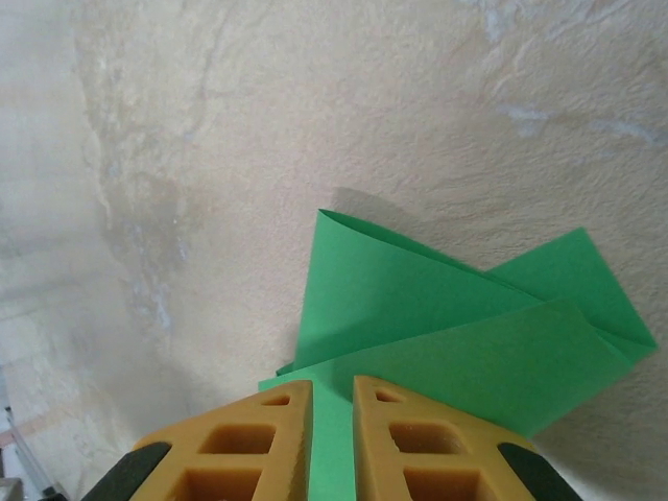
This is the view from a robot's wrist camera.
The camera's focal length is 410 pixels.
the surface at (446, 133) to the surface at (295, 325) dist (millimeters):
75
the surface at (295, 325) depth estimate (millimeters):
130
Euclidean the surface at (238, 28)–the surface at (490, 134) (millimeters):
82
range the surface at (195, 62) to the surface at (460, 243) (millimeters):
106
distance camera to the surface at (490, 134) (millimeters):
79
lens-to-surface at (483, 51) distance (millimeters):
77
